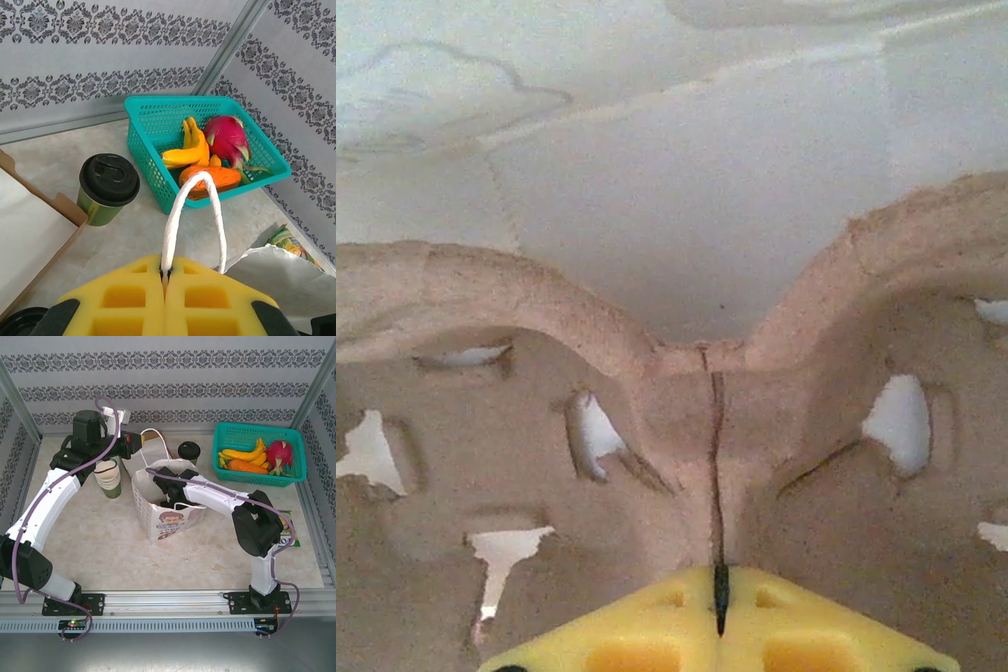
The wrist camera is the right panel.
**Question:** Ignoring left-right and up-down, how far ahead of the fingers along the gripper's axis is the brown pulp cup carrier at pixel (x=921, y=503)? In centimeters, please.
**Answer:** Around 2.2 centimeters forward.

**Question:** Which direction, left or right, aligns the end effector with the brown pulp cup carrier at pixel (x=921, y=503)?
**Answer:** From what I can see, right.

